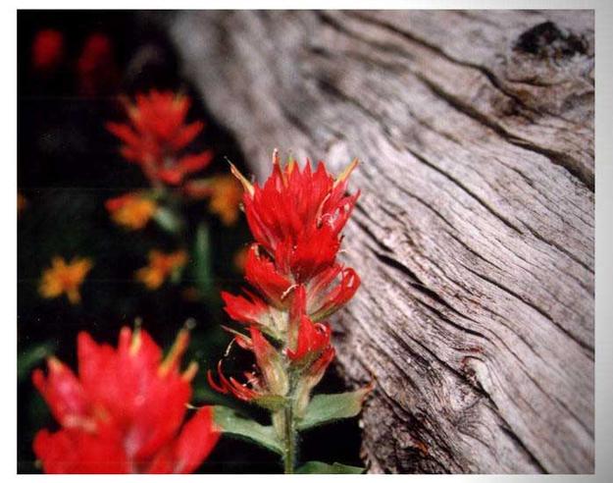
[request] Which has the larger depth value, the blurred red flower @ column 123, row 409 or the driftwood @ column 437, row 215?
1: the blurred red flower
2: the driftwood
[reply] 2
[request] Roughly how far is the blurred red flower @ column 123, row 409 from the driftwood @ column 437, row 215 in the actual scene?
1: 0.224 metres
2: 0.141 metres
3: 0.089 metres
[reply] 2
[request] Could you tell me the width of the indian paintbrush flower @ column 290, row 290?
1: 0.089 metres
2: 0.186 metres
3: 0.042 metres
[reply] 3
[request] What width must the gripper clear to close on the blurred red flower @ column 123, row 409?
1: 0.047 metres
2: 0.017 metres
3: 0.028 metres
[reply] 1
